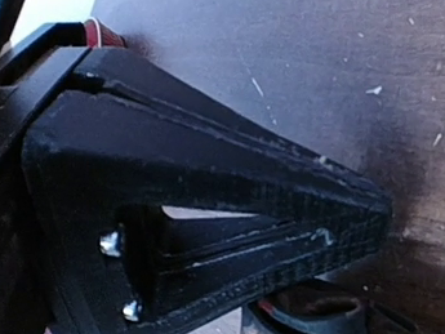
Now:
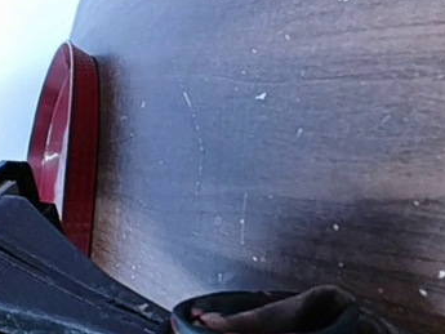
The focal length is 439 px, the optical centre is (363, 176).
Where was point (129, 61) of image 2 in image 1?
[170, 40]
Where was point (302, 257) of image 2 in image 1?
[441, 291]
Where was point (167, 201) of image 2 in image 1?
hidden
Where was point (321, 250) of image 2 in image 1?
out of view
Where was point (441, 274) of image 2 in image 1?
out of view
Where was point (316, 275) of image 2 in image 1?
out of view
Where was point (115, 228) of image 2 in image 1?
hidden
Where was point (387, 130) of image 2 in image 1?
out of view
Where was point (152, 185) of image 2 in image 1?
hidden
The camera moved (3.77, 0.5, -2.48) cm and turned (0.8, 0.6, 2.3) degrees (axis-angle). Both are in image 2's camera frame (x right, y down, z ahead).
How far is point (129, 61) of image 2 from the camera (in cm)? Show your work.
Same point in image 1: (170, 40)
Lens distortion: too large to triangulate
Depth ≈ 26.4 cm
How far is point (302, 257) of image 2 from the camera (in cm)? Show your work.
Same point in image 1: (441, 291)
Lens distortion: small
Corrected for the turn = (441, 291) rotated by (-0.8, -0.6, -2.3) degrees = (441, 294)
Disparity in x = 441 - 302 = 139 px
Pixels from centre = 441 - 363 = 78 px
Depth = (focal length × move right - pixels from centre × move ahead) / disparity = (439 × 3.77 - 78 × (-2.48)) / 139 = (1655.03 - (-193.44)) / 139 = 1848.47 / 139 = 13.3 cm
